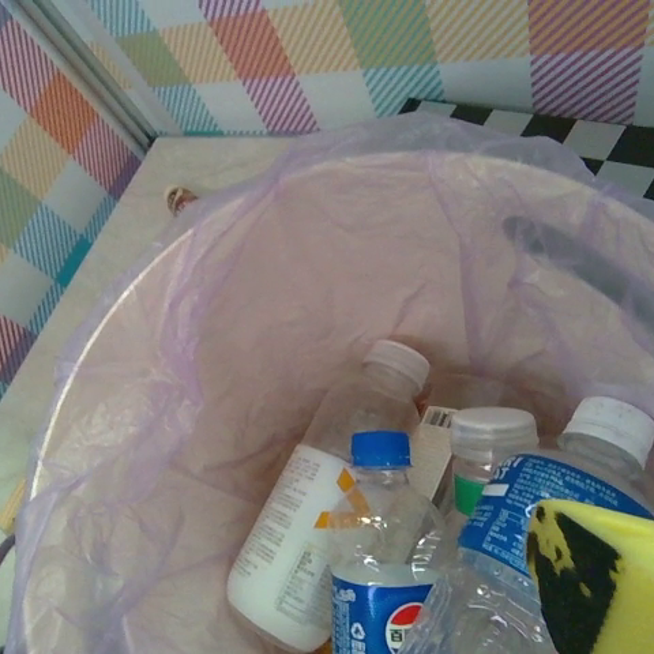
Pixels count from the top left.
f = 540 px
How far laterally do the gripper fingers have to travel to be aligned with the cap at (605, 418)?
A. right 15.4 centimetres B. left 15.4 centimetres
A
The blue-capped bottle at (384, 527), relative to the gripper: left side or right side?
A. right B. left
A
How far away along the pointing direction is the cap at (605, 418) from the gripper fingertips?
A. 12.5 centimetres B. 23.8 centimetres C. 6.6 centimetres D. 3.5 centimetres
A
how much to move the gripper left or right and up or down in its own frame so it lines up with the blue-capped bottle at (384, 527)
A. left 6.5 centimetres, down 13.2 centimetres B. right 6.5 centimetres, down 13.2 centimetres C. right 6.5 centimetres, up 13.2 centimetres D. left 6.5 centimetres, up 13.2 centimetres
B
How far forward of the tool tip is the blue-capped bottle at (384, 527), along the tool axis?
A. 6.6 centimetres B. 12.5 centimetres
B
